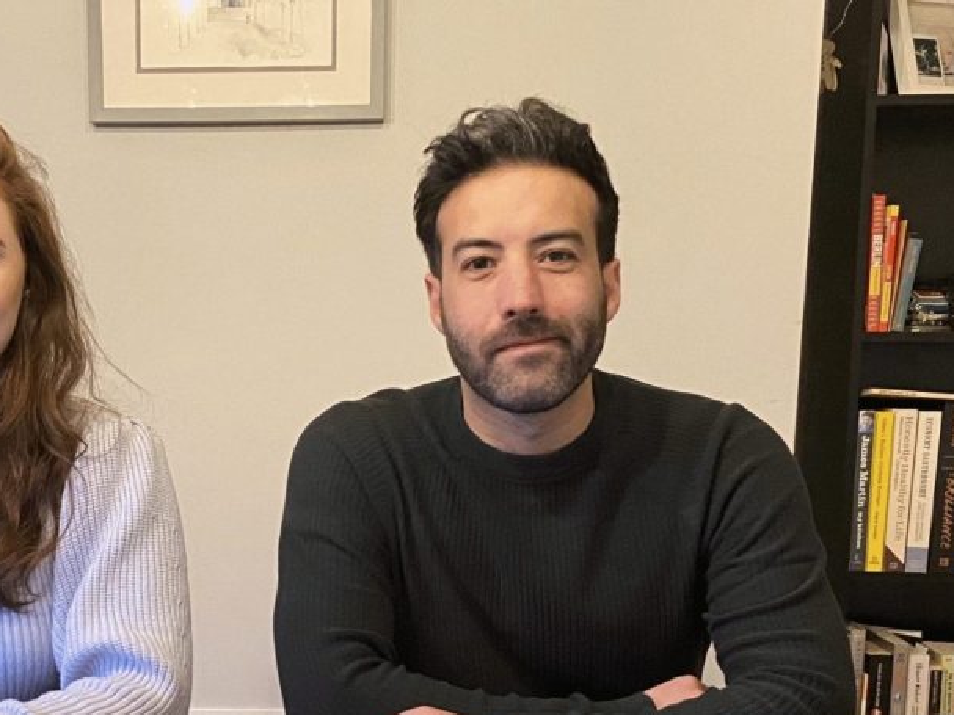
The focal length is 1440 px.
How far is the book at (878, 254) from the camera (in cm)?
250.4
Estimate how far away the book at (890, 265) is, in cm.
250.8
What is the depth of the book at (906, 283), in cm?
254.1
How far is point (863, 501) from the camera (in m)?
2.527
